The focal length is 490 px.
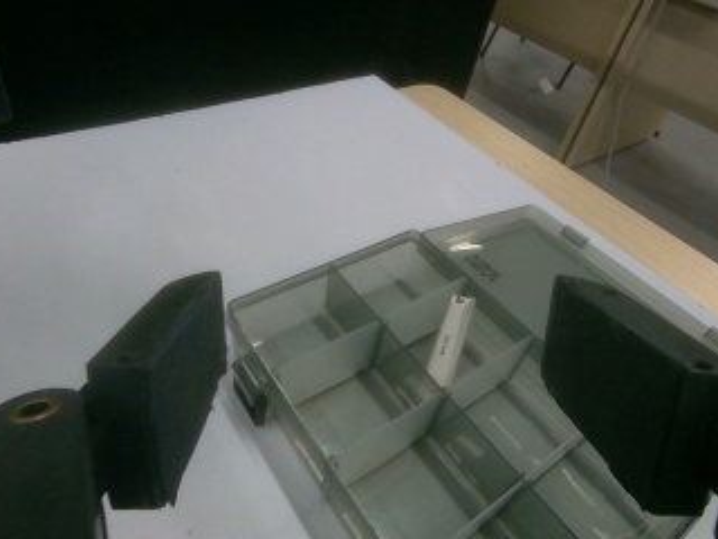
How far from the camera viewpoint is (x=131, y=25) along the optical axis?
2.141 feet

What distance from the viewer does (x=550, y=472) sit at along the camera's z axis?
0.248 meters

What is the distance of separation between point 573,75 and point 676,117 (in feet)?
1.562

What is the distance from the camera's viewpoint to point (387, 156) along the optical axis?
17.29 inches

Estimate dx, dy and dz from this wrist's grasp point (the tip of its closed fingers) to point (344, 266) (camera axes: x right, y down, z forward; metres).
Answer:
(-0.013, -0.008, 0.169)

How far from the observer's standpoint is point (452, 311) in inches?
10.53

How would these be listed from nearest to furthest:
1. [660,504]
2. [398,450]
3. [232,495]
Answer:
1. [660,504]
2. [232,495]
3. [398,450]

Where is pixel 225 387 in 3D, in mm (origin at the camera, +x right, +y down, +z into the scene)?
(-71, 62, 255)

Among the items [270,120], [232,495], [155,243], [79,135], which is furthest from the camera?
[270,120]

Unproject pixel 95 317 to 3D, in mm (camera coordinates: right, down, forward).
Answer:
(-154, 28, 278)

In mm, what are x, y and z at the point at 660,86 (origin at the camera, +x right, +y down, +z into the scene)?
(852, -518, 1406)

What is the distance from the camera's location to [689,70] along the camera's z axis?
1335 mm

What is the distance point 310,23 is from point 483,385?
0.756 meters

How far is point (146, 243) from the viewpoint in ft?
1.063

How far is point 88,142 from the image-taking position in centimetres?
39.3

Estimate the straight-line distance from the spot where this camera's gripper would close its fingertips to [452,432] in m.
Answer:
0.143

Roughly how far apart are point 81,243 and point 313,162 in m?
0.191

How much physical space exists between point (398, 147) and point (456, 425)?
29.2cm

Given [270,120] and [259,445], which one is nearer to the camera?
[259,445]

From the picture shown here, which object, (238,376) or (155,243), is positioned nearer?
(238,376)

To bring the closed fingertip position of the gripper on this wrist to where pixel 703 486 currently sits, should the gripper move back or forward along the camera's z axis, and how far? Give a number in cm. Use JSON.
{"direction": "back", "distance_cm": 4.4}

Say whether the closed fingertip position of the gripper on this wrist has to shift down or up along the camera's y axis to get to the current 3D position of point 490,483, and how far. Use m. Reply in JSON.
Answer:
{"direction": "down", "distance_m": 0.090}

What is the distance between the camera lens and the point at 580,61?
1544 mm

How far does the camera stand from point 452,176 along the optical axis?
430mm

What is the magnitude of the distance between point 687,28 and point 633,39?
0.423ft

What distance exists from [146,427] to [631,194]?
1868mm

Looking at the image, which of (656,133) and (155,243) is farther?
(656,133)
